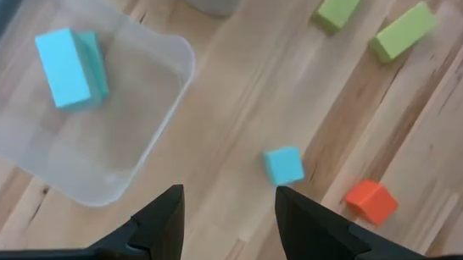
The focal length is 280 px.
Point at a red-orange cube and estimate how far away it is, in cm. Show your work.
Pixel: (370, 201)
Opposite edges: (358, 214), (385, 188)
Apparent span = √((385 - 358)² + (214 - 188)²) = 37 px
True span ≈ 3.5 cm
Depth = focal length × true span / apparent span = 280 × 3.5 / 37 = 26.5 cm
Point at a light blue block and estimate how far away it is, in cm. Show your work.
Pixel: (281, 158)
Opposite edges: (267, 170), (301, 161)
Apparent span = √((301 - 267)² + (170 - 161)²) = 35 px
True span ≈ 3.2 cm
Depth = focal length × true span / apparent span = 280 × 3.2 / 35 = 25.6 cm
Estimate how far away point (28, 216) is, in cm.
26.8
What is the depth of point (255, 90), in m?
0.28
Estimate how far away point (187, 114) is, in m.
0.27
